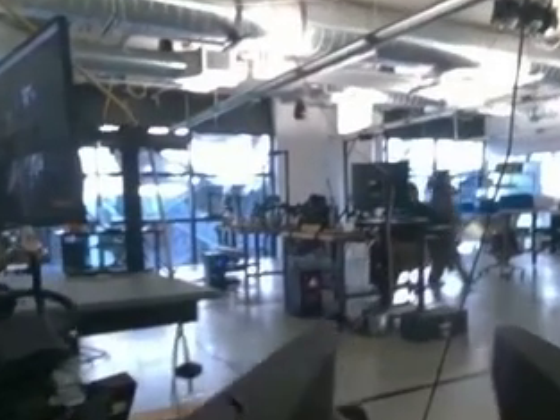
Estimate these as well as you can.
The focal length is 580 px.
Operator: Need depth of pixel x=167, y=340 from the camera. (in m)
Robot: About 1.491m.
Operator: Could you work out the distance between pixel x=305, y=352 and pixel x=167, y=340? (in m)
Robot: About 1.461m.
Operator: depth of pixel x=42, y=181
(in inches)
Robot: About 47.7in.
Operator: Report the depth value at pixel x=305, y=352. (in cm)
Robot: About 8.9cm.
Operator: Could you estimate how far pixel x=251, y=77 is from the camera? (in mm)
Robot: About 5435mm.
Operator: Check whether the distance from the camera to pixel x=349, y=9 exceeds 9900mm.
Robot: No.
